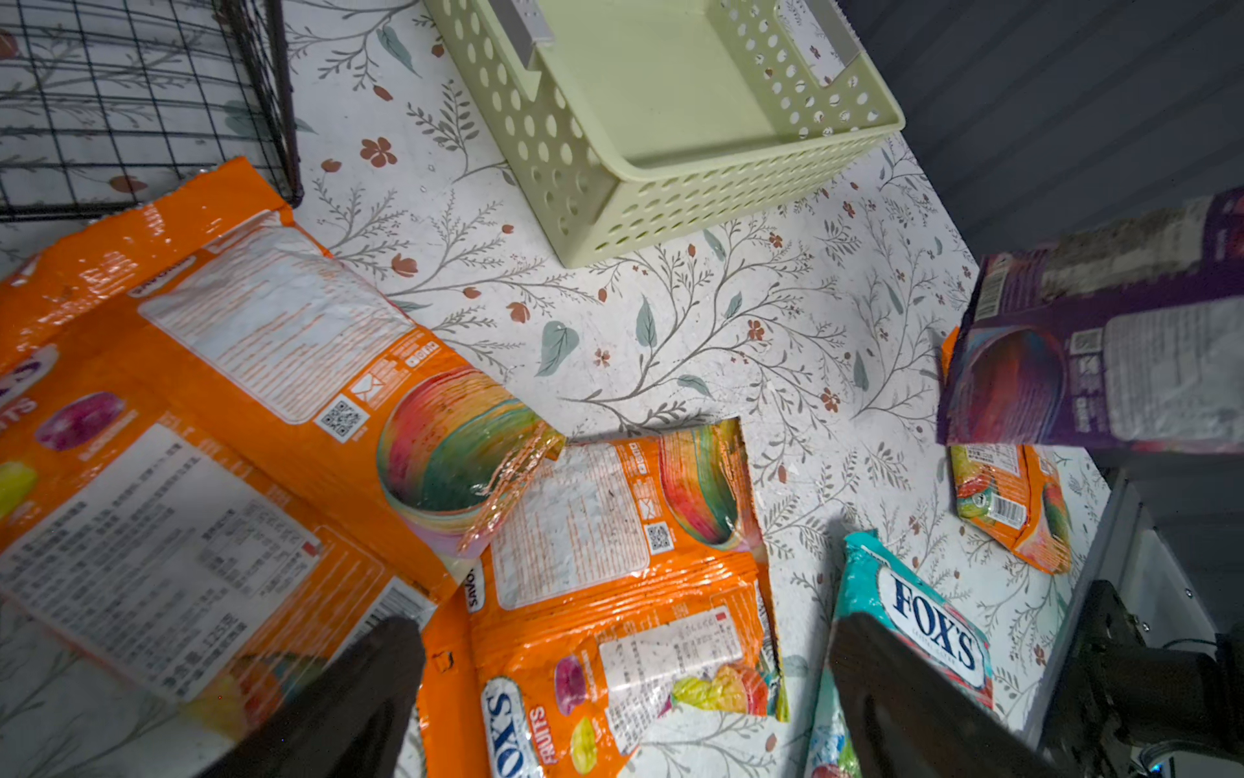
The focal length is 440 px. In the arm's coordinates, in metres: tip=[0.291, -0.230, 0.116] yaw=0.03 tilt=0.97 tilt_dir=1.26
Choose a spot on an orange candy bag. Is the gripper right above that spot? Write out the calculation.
Orange candy bag: pixel (619, 585)
Where the gripper would land: (527, 619)
Error right in the picture: about 0.036 m
Error up in the picture: about 0.011 m
Picture right, in the arm's axes = (cos(yaw), sin(yaw)) = (cos(0.03), sin(0.03)) = (1.000, 0.030)
Picture up, in the arm's axes = (-sin(yaw), cos(yaw)) = (-0.030, 1.000)
Move = error right * picture right + error up * picture up = 0.036 * (1.000, 0.030) + 0.011 * (-0.030, 1.000) = (0.036, 0.012) m
Target = tip + move = (0.291, -0.230) + (0.036, 0.012) = (0.327, -0.218) m
Distance to move = sqrt(0.036^2 + 0.012^2) = 0.038 m
Lined up (within 0.02 m)? 0.038 >= 0.02, so no
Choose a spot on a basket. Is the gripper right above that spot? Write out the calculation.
Basket: pixel (663, 117)
Where the gripper would land: (527, 619)
Error right in the picture: about 0.077 m
Error up in the picture: about 0.308 m
Picture right, in the arm's axes = (cos(yaw), sin(yaw)) = (cos(0.03), sin(0.03)) = (1.000, 0.030)
Picture up, in the arm's axes = (-sin(yaw), cos(yaw)) = (-0.030, 1.000)
Move = error right * picture right + error up * picture up = 0.077 * (1.000, 0.030) + 0.308 * (-0.030, 1.000) = (0.068, 0.310) m
Target = tip + move = (0.291, -0.230) + (0.068, 0.310) = (0.359, 0.080) m
Distance to move = sqrt(0.068^2 + 0.310^2) = 0.317 m
Lined up (within 0.02 m)? 0.317 >= 0.02, so no
